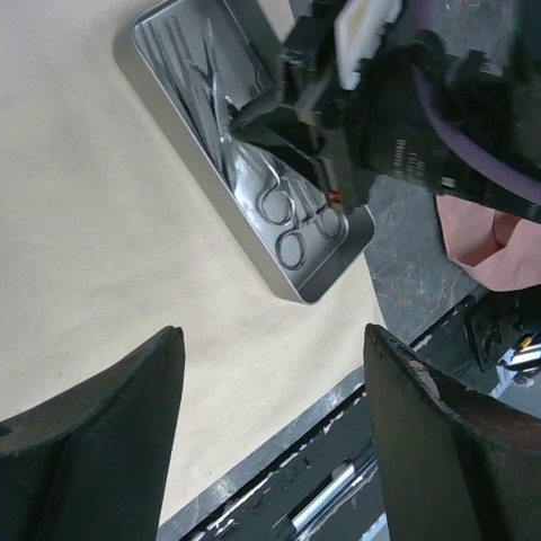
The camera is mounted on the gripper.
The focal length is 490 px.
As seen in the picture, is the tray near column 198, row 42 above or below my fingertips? In the picture, the tray near column 198, row 42 is above the fingertips.
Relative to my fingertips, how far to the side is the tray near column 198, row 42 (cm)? Approximately 4.5 cm to the left.
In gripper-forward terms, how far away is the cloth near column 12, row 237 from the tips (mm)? 87 mm ahead.
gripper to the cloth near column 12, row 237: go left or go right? It's left for the cloth near column 12, row 237.
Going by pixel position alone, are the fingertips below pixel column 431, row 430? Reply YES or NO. NO.
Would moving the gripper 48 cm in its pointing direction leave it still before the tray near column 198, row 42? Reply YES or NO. NO
